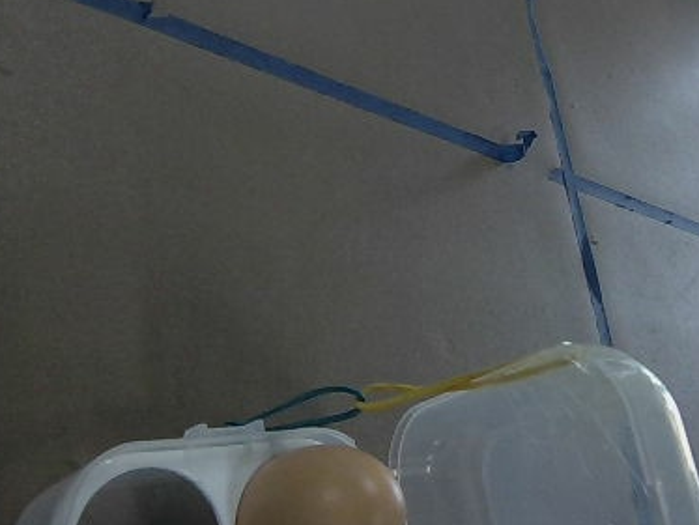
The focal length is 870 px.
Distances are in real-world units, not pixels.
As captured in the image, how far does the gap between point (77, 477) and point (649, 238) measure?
0.41 meters

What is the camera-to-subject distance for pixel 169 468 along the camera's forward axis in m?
0.24

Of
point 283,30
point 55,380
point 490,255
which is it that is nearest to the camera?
point 55,380

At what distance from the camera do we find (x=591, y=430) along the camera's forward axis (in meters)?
0.23

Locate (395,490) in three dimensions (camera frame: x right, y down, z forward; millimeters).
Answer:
(13, 64, 244)

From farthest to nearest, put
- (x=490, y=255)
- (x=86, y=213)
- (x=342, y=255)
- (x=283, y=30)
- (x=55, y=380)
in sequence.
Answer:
(x=490, y=255)
(x=283, y=30)
(x=342, y=255)
(x=86, y=213)
(x=55, y=380)

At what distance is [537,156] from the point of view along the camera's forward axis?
19.07 inches

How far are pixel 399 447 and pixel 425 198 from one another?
0.511 feet

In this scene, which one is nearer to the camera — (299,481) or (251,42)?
(299,481)

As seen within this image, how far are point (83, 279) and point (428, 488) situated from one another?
0.12 metres

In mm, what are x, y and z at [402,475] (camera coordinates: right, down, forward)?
(17, 67, 274)

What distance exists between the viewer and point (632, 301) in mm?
496

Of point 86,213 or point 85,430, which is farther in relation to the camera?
point 86,213

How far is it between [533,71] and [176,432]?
1.105ft

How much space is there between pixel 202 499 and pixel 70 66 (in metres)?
0.15

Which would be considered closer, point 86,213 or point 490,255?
point 86,213

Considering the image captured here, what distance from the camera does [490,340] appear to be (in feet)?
1.30

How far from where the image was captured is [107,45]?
0.31 metres

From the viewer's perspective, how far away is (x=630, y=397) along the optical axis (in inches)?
8.04

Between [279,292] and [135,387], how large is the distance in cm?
7.0

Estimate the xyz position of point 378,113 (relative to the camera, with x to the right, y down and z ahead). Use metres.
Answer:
(0.013, -0.069, 0.402)

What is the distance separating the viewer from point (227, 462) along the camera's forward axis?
24.8 centimetres

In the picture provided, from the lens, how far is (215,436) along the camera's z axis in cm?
24.7
